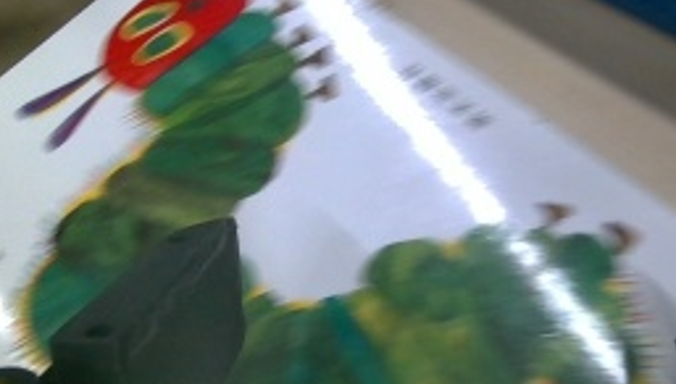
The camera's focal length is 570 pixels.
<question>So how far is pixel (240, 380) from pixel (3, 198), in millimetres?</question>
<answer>Best guess: 92 millimetres.</answer>
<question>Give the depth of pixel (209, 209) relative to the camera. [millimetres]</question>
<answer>143 millimetres.</answer>
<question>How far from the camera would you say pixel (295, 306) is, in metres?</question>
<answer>The depth is 0.127 metres.</answer>
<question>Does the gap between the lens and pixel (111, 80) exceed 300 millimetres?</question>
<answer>no</answer>
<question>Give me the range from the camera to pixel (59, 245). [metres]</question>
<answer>Roughly 0.151 metres.</answer>
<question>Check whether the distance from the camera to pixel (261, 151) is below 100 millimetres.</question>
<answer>no</answer>
